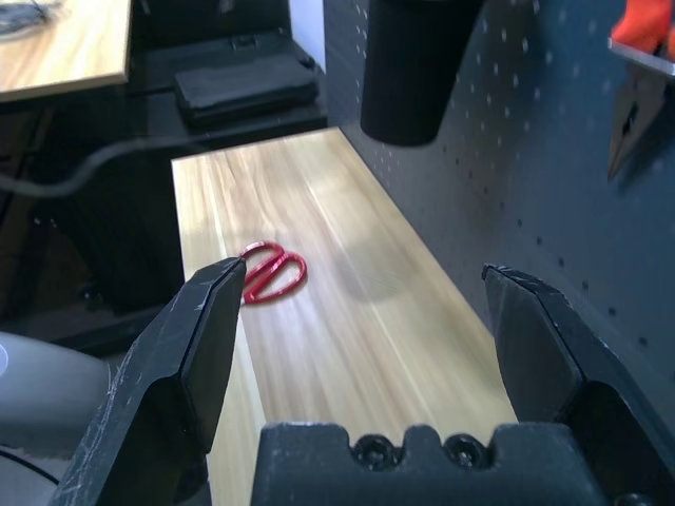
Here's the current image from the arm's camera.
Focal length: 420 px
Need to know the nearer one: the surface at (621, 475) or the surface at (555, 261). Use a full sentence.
Looking at the surface at (621, 475) and the surface at (555, 261), the camera sits closer to the surface at (621, 475).
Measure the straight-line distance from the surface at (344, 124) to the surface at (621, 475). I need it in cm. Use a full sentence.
A straight line from the surface at (344, 124) to the surface at (621, 475) would be 68.8 centimeters long.
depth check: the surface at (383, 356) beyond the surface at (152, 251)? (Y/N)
N
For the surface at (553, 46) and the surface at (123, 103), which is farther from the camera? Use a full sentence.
Of the surface at (553, 46) and the surface at (123, 103), the more distant from the viewpoint is the surface at (123, 103).
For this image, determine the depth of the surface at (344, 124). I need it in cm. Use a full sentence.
In camera coordinates, the surface at (344, 124) has a depth of 71.0 centimeters.
